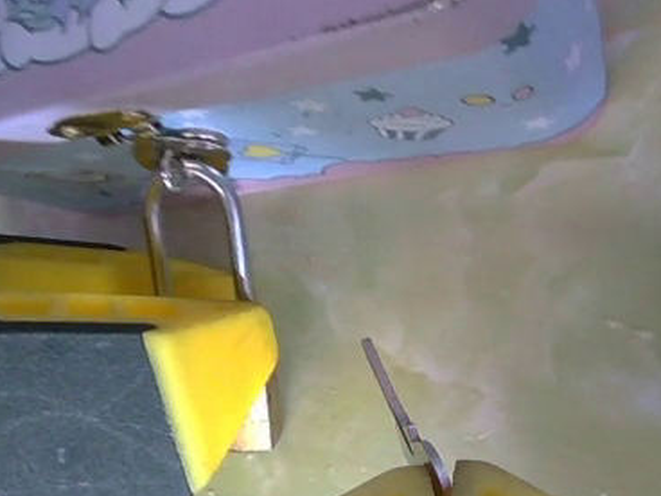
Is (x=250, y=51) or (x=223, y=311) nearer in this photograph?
(x=250, y=51)

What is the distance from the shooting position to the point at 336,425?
177 millimetres

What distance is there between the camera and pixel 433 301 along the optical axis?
0.546 feet

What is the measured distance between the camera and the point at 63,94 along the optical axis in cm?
13.0

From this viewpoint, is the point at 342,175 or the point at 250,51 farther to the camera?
the point at 342,175

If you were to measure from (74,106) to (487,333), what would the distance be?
9.6 cm

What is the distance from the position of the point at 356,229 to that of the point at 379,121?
0.05 metres

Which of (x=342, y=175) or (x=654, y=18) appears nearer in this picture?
(x=654, y=18)

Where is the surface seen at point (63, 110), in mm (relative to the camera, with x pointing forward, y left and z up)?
(131, 47, 25)

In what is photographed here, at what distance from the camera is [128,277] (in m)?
0.18

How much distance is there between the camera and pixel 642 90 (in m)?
0.15

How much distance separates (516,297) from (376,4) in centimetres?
8.3

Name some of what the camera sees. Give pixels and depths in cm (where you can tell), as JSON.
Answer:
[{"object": "blue cartoon tin", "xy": [297, 13], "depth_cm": 10.4}, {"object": "thin dark key", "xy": [392, 399], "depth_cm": 16.6}, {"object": "brass padlock", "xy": [259, 419]}]

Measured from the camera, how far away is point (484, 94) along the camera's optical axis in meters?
0.12

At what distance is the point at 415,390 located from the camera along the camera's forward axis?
0.17 meters

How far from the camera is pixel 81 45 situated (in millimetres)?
130

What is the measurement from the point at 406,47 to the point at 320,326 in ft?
0.31

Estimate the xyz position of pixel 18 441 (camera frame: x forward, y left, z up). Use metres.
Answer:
(0.128, 0.053, -0.033)
